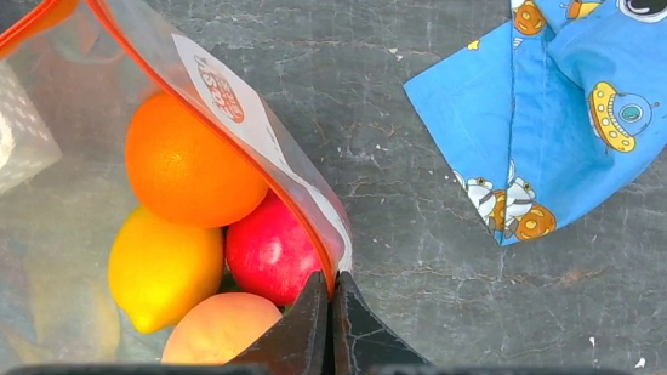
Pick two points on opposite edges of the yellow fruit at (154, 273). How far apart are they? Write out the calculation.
True size ≈ 6.4 cm
Edges: (109, 261), (218, 290)
Size in pixels = √((218 − 109)² + (290 − 261)²) = 113 px
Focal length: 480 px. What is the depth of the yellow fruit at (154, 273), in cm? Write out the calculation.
Depth = focal length × true size / size in pixels = 480 × 6.4 / 113 = 27.2 cm
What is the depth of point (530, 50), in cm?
38.4
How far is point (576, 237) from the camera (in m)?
0.39
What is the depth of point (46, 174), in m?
0.36
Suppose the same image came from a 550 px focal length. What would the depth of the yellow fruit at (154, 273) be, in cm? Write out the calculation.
Depth = focal length × true size / size in pixels = 550 × 6.4 / 113 = 31.2 cm
